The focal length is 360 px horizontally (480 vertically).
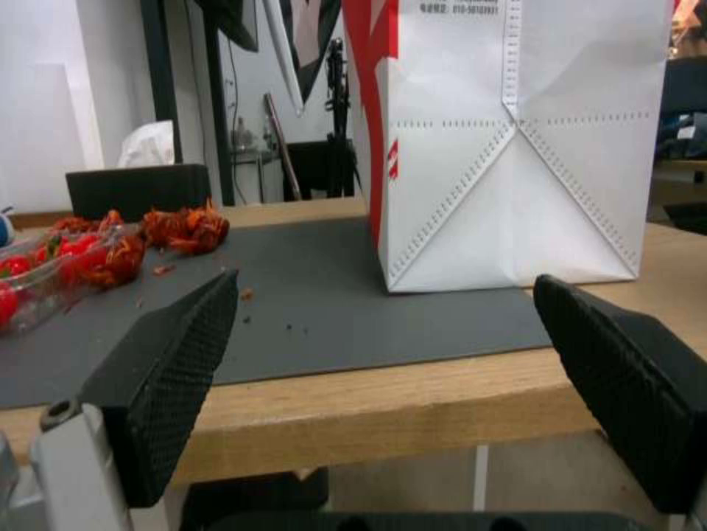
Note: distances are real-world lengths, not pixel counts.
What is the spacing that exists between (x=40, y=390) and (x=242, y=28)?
1.312 metres

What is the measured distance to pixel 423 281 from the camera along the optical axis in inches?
11.01

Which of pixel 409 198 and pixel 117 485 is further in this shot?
pixel 409 198

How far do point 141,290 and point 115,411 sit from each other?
0.323 m

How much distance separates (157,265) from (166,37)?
2.169ft

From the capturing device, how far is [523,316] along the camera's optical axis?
0.776ft

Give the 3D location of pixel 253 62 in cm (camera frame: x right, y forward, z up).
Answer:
(-76.4, 270.3, 115.9)

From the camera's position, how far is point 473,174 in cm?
26.6

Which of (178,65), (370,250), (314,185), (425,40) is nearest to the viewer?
(425,40)

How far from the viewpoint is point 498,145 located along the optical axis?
262 millimetres

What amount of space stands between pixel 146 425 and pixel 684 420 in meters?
0.104

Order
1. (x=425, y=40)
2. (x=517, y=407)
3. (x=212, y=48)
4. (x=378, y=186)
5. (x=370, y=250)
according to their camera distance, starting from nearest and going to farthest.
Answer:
(x=517, y=407)
(x=425, y=40)
(x=378, y=186)
(x=370, y=250)
(x=212, y=48)

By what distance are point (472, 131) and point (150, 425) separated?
0.812ft

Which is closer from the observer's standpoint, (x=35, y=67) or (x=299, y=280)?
(x=299, y=280)

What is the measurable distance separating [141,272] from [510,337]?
0.382m

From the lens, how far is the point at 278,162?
8.648 feet

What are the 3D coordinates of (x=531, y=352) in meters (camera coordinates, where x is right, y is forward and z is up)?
(0.100, 0.202, -0.037)

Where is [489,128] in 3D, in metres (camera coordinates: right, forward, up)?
(0.099, 0.260, 0.075)

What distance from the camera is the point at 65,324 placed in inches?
11.29

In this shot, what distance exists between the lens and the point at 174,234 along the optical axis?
19.09 inches

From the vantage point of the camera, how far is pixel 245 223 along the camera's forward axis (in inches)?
24.74

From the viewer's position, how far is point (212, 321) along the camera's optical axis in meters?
0.102
